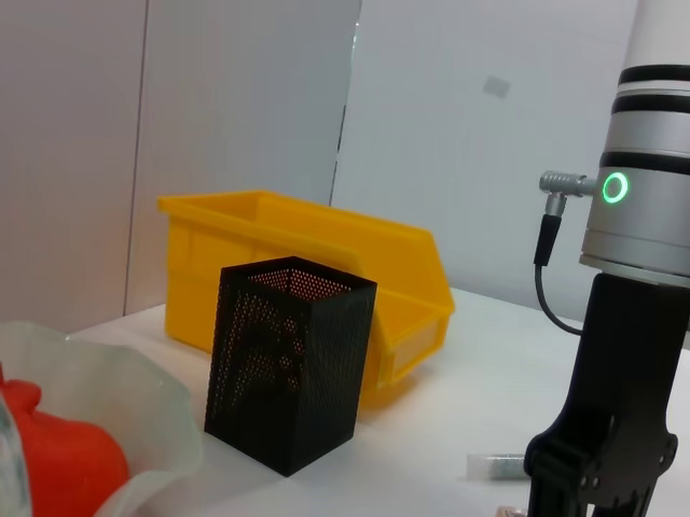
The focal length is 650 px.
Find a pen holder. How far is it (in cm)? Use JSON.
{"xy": [293, 317], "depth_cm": 36.7}
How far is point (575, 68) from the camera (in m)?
0.784
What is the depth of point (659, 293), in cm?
24.8
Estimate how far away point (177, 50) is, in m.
0.570
